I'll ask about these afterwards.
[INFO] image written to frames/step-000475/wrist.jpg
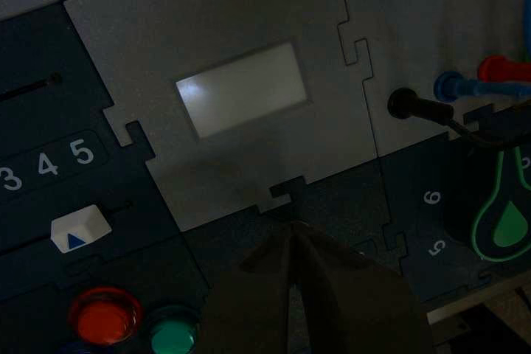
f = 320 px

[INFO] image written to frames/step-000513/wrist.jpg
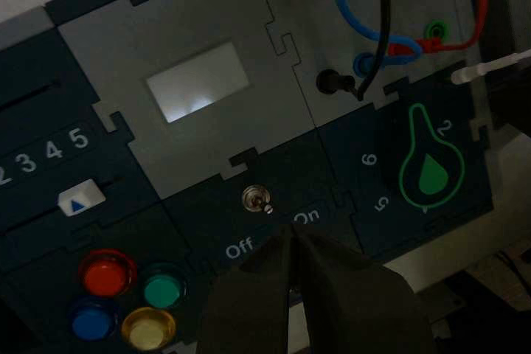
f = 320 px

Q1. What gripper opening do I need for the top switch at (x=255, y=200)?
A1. 17 millimetres

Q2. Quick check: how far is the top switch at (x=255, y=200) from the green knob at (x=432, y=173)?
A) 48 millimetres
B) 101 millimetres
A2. B)

